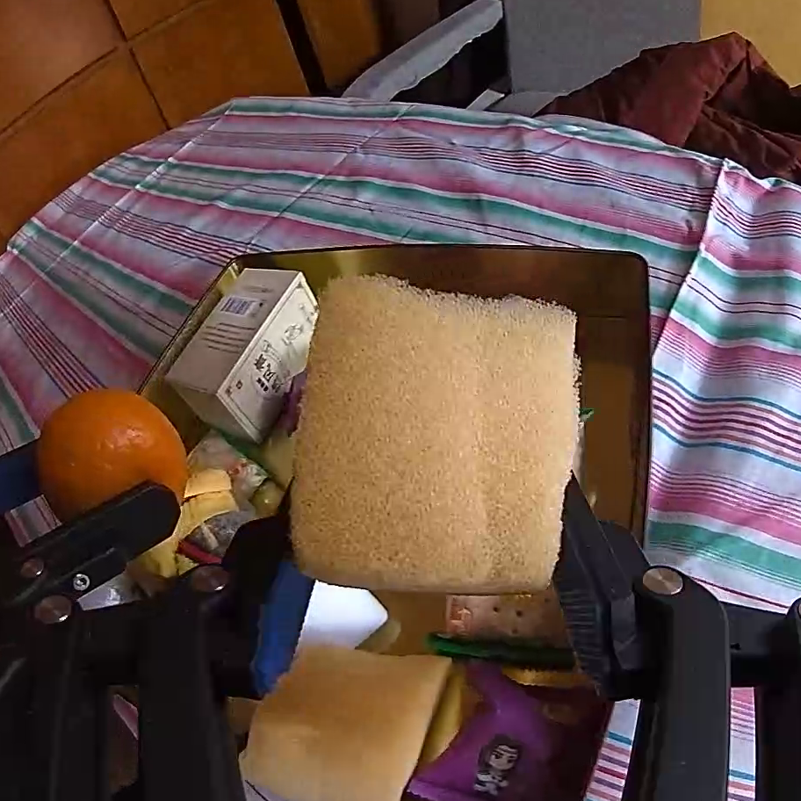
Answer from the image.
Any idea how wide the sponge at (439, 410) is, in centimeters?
4.6 cm.
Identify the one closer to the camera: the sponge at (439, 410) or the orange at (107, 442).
The sponge.
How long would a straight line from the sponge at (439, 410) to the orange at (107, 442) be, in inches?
4.2 in.
